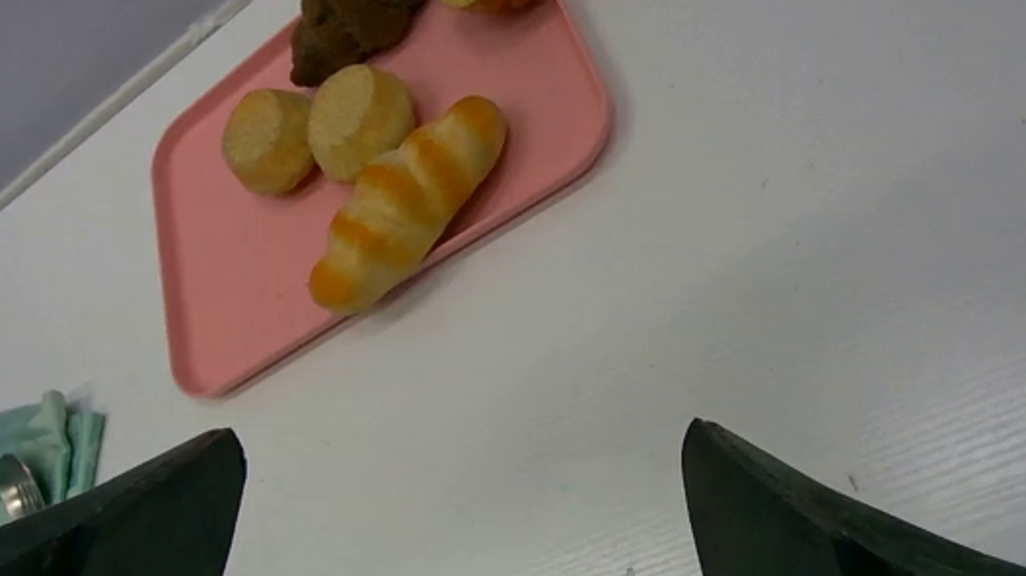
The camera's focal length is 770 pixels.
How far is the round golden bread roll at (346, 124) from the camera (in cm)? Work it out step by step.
Physical size ~ 6.0 cm
Endpoints: (311, 152), (400, 82)
Apparent size = sqrt((400 - 311)**2 + (152 - 82)**2) = 113 px
Depth = focal length * physical size / apparent size = 770 * 6.0 / 113 = 40.9 cm
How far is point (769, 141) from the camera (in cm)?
32.3
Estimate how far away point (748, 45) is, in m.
0.339
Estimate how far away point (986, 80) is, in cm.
28.5
